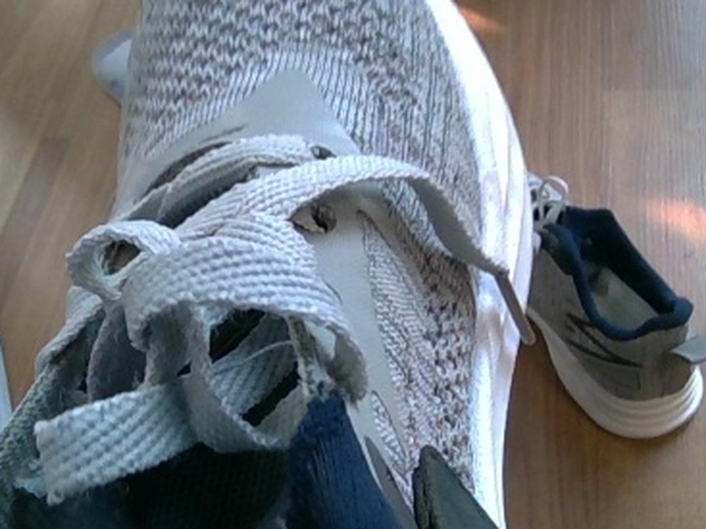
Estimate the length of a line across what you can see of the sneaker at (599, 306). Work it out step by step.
Real span ≈ 9.0 cm
Endpoints: (549, 350), (648, 264)
Span in pixels = √((648 - 549)² + (350 - 264)²) = 131 px
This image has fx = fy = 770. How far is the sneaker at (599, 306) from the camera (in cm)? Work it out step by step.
Distance = focal length · real span / span in pixels = 770 · 9.0 / 131 = 52.9 cm
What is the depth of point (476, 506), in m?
0.079
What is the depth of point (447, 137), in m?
0.151
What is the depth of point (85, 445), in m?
0.081
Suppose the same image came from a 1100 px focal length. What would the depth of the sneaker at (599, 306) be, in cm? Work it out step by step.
Distance = focal length · real span / span in pixels = 1100 · 9.0 / 131 = 75.6 cm
